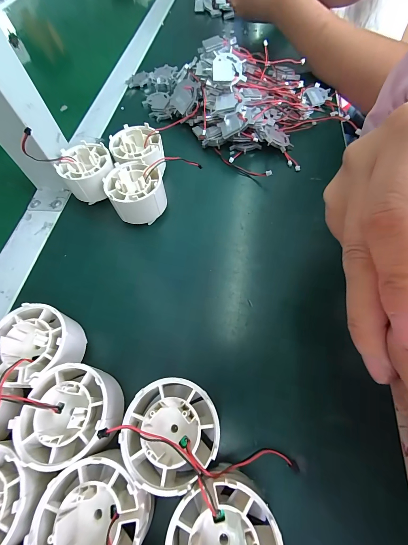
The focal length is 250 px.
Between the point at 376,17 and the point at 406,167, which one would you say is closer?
the point at 406,167

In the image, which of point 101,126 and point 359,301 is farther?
point 101,126

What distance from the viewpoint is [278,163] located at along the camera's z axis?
10.68 inches

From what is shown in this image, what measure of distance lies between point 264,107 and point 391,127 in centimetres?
22.3

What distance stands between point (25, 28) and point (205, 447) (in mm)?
2031

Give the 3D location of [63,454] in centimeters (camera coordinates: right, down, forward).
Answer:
(-7.6, 9.8, 13.3)

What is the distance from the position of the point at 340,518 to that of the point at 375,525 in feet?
0.072

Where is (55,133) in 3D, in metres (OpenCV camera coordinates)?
(-0.149, -0.140, 0.248)

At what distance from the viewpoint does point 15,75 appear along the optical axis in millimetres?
202

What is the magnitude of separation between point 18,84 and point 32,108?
0.057 ft

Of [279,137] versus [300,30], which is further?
[300,30]

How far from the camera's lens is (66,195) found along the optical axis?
27.0 centimetres

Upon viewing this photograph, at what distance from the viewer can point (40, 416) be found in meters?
0.142

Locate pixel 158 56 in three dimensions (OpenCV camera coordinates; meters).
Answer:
(-0.107, -0.499, 0.573)

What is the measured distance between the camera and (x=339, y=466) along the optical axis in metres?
0.150

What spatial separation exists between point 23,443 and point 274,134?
1.094ft

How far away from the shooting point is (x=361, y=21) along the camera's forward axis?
2.024 feet

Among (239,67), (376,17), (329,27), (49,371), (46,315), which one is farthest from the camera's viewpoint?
(376,17)

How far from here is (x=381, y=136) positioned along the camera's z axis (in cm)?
9.1

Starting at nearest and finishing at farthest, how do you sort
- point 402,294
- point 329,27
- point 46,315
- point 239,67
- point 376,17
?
point 402,294
point 46,315
point 239,67
point 329,27
point 376,17

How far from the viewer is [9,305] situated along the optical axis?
0.211m

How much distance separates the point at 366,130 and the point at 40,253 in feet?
0.982

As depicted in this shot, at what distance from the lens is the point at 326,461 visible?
0.151 metres
